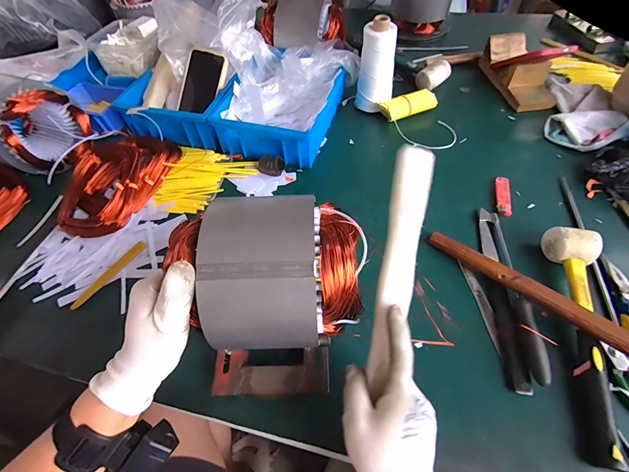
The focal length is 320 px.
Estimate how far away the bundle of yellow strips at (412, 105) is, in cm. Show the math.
Opposite edges: (381, 113), (435, 95)
True span across the line of sight: about 11.9 cm
Span in pixels = sqrt((435 - 381)^2 + (113 - 95)^2) = 57 px
Depth = focal length * true span / span in pixels = 320 * 11.9 / 57 = 66.8 cm
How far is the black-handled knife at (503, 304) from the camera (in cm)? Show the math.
Opposite edges: (481, 208), (521, 395)
True span across the line of sight: about 26.1 cm
Span in pixels = sqrt((521 - 481)^2 + (395 - 208)^2) = 191 px
Depth = focal length * true span / span in pixels = 320 * 26.1 / 191 = 43.7 cm
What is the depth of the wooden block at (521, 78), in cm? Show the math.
Opposite edges: (490, 35), (550, 108)
True span across the line of sight: about 20.8 cm
Span in pixels = sqrt((550 - 490)^2 + (108 - 35)^2) = 94 px
Depth = focal length * true span / span in pixels = 320 * 20.8 / 94 = 70.8 cm
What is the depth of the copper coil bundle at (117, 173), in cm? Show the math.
Opposite edges: (145, 136), (74, 236)
True span across the line of sight: about 21.5 cm
Span in pixels = sqrt((145 - 74)^2 + (236 - 136)^2) = 123 px
Depth = focal length * true span / span in pixels = 320 * 21.5 / 123 = 55.9 cm
